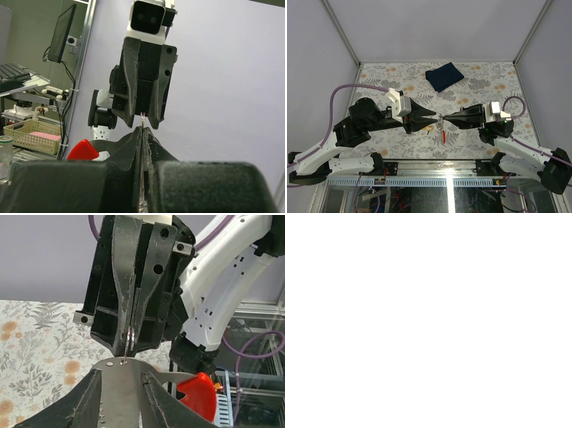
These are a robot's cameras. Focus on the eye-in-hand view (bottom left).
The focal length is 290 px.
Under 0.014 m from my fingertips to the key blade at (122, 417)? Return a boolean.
False
